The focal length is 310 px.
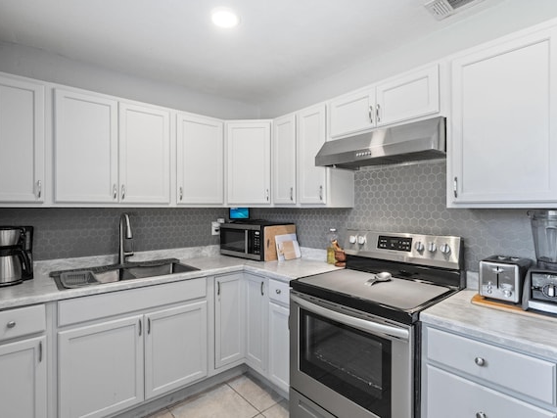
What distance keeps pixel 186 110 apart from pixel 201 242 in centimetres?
127

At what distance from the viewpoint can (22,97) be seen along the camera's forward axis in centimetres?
187

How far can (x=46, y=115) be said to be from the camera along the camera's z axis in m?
1.96

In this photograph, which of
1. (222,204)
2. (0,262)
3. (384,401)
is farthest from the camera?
(222,204)

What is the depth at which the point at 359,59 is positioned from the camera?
2394 mm

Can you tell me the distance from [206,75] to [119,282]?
70.5 inches

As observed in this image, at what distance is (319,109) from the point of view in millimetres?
2349

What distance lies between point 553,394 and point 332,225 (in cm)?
173

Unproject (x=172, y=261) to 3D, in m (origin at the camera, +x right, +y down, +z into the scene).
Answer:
(-0.90, 0.45, 2.63)

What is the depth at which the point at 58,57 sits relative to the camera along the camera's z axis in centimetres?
227

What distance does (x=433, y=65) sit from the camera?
173 centimetres

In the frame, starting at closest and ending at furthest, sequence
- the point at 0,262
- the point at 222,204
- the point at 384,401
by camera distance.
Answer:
the point at 384,401
the point at 0,262
the point at 222,204

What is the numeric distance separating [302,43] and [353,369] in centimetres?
208

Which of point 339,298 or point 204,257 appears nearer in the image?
point 339,298

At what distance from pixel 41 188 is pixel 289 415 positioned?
2162mm

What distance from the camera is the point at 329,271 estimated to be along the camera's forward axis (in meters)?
2.20

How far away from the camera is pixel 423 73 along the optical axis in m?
1.77

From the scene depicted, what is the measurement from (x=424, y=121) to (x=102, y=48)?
86.5 inches

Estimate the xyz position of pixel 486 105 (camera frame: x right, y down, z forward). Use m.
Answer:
(1.03, -0.51, 1.53)

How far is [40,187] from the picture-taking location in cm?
194

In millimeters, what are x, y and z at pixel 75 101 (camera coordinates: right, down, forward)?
(-1359, -722, 2060)

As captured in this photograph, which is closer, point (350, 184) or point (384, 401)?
point (384, 401)
